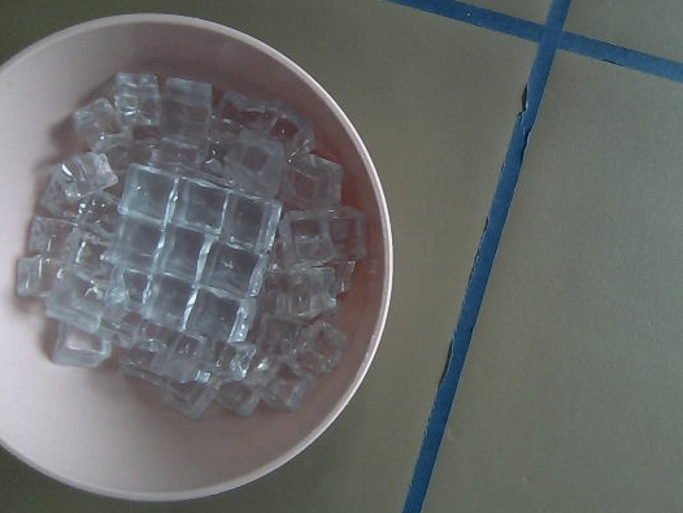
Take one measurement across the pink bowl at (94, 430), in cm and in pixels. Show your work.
Actual span ≈ 19.9 cm
Opposite edges: (193, 18), (193, 496)
Apparent span = 496 - 18 = 478 px
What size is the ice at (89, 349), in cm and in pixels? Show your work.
Actual span ≈ 2.5 cm
Opposite edges: (56, 342), (109, 354)
Apparent span = √((109 - 56)² + (354 - 342)²) = 54 px
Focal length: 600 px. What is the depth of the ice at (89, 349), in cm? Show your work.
Distance from the camera = focal length · actual span / apparent span = 600 · 2.5 / 54 = 27.8 cm
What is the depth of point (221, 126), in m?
0.292
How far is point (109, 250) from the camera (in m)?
0.294
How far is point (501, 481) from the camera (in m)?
0.340
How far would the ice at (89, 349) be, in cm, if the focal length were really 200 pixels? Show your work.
Distance from the camera = focal length · actual span / apparent span = 200 · 2.5 / 54 = 9.3 cm
